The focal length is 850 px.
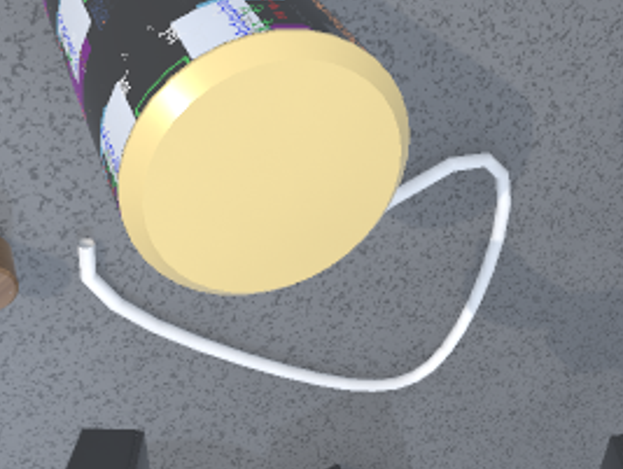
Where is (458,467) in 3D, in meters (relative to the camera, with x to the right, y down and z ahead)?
(0.090, 0.143, 0.519)

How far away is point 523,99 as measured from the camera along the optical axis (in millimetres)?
360

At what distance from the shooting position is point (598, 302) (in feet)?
1.537

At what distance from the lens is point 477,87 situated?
13.67 inches

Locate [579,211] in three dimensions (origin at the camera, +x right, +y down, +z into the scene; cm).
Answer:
(13.0, -1.1, 41.7)

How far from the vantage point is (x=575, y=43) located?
35.3cm

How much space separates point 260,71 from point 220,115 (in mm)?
12

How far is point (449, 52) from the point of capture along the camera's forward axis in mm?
332

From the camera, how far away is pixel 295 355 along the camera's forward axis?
0.402 meters

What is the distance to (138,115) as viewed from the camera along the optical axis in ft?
0.544

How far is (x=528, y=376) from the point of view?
487 mm
